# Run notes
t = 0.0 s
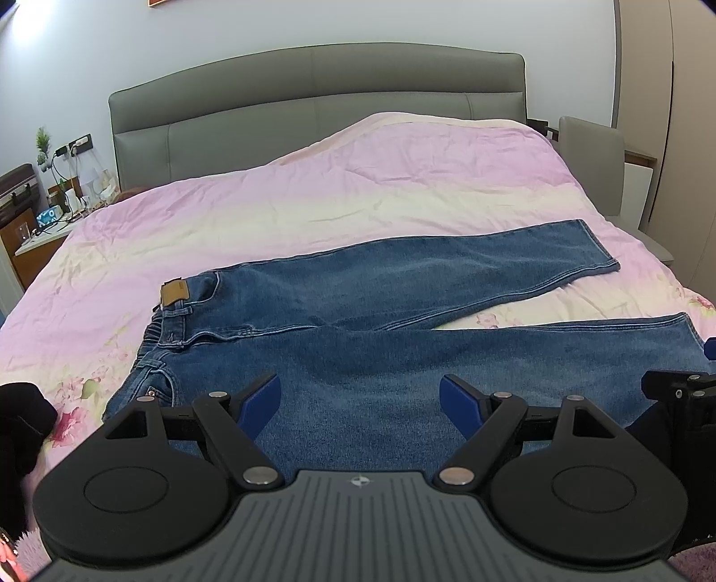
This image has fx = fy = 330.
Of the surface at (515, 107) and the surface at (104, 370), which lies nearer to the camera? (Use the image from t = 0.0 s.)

surface at (104, 370)

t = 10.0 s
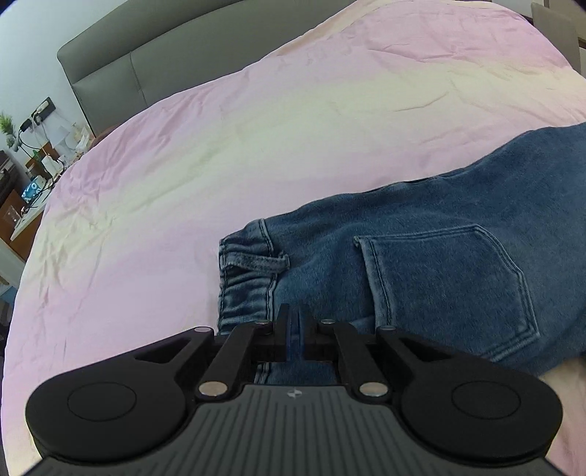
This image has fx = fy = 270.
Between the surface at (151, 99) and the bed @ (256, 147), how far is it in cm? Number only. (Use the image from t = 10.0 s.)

67.7

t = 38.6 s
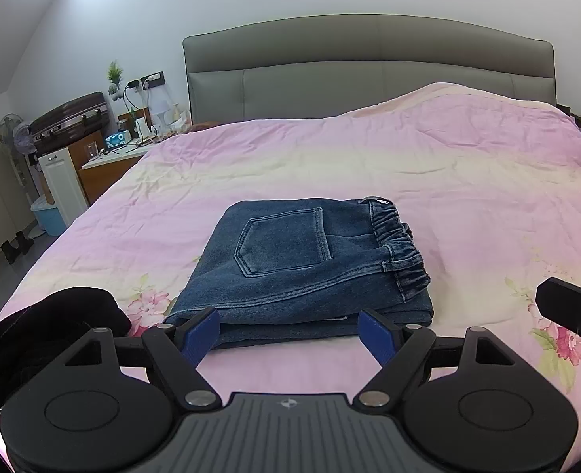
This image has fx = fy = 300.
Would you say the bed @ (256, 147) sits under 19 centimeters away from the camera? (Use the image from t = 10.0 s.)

Nope.

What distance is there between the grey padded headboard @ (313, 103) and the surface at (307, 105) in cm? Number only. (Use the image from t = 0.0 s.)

2.6

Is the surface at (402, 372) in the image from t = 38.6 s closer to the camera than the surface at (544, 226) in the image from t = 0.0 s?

Yep.

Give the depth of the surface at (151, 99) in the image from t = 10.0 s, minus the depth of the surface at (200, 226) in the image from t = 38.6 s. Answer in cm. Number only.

21.4

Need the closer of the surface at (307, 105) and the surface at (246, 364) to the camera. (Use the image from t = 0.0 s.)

surface at (246, 364)

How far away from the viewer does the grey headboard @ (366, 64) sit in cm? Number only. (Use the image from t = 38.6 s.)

104.6

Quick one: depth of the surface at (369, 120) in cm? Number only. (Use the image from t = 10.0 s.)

36.0

